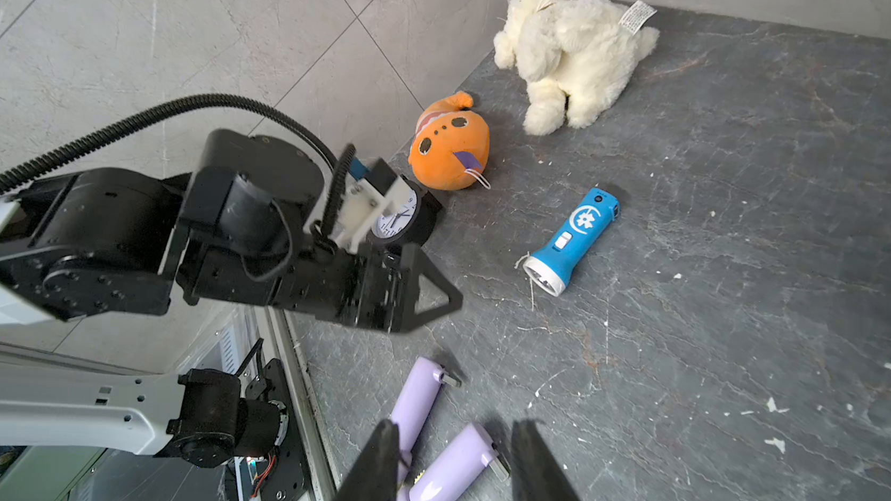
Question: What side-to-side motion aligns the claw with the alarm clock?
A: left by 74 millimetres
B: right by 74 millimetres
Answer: A: left by 74 millimetres

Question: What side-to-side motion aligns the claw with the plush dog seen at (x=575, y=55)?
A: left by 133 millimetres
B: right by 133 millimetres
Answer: B: right by 133 millimetres

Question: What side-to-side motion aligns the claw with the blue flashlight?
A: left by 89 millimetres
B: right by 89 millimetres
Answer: B: right by 89 millimetres

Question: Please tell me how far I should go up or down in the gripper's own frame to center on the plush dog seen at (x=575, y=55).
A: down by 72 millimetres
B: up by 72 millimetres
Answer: B: up by 72 millimetres

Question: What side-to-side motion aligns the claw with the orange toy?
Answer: Left by 10 millimetres

